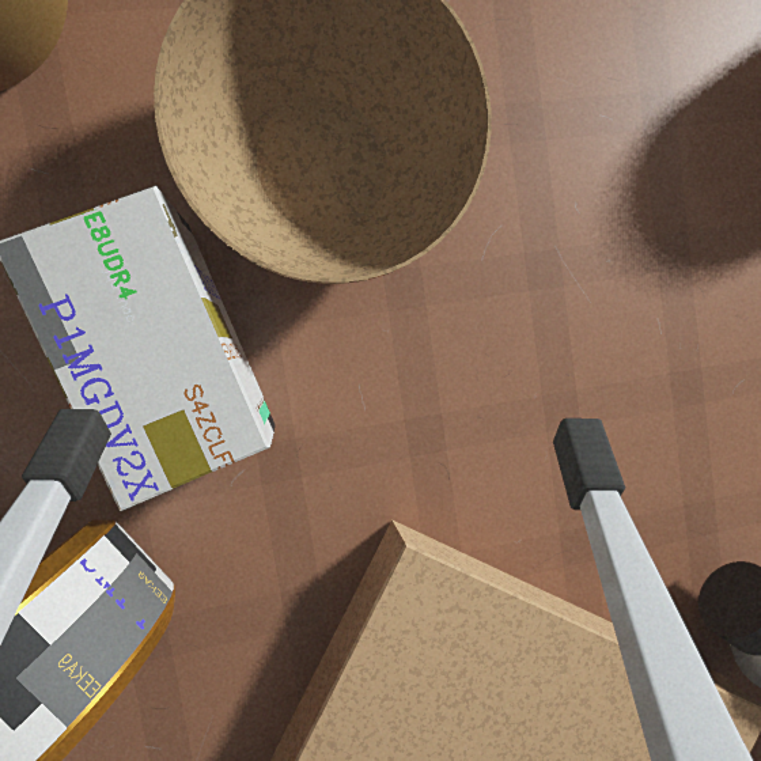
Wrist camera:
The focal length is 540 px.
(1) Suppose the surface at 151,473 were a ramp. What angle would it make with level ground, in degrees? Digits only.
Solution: 0
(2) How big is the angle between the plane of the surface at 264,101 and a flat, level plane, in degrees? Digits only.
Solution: 41
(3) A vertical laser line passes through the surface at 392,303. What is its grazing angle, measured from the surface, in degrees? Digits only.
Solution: 90
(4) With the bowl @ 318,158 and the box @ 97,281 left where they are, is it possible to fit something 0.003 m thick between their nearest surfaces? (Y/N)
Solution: Y
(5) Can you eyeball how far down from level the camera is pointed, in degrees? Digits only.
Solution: 80
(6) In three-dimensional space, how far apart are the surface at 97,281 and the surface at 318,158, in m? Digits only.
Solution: 0.087
